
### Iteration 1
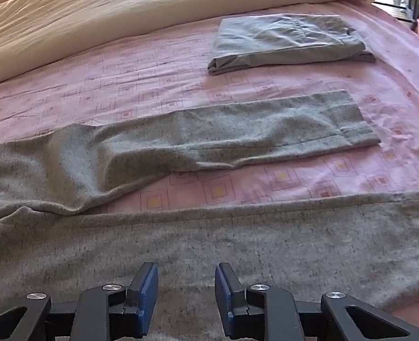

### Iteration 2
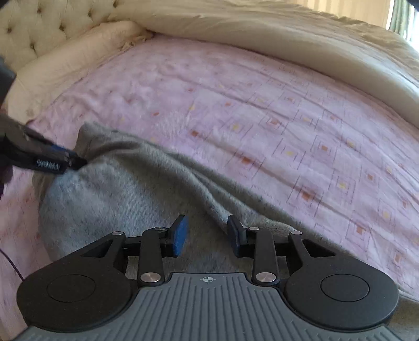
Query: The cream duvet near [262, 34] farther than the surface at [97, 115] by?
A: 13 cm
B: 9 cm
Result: B
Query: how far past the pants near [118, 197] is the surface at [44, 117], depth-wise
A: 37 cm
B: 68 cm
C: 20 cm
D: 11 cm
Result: C
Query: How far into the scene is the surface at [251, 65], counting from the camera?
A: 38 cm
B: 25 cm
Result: A
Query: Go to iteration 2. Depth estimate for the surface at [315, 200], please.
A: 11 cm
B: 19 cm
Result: B
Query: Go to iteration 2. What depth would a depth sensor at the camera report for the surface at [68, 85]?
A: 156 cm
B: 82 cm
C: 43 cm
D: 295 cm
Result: C
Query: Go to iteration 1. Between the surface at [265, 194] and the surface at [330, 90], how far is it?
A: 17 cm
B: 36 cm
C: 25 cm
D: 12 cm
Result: C
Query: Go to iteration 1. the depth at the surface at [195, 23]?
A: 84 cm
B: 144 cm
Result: A
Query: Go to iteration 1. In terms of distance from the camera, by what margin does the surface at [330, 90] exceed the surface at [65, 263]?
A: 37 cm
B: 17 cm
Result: B
